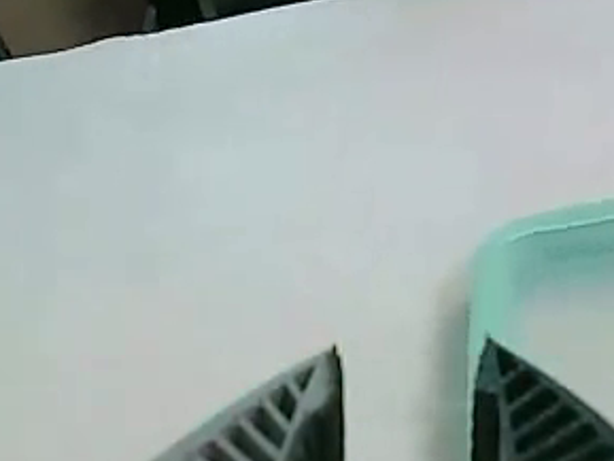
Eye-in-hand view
Tell me how far into the scene the point at (126, 387) sits, measured from the camera. (in cm) Round it. Just the number.
31
Tell me how far into the scene the point at (154, 400) sits, measured from the camera. (in cm) Round it. Just the number.
30
Tell me how far into the scene the point at (434, 75) sits, measured from the camera. (in cm) Round it. Just the number.
38
Tell me how far into the scene the point at (559, 457) sits, measured from the camera. (in cm) Round it. Just the number.
10
Tell me how far into the scene the point at (453, 408) sits, measured from the camera. (in cm) Round it. Just the number.
26
Tell me how far into the scene the point at (39, 311) sits, measured from the camera. (in cm) Round it. Just the number.
35
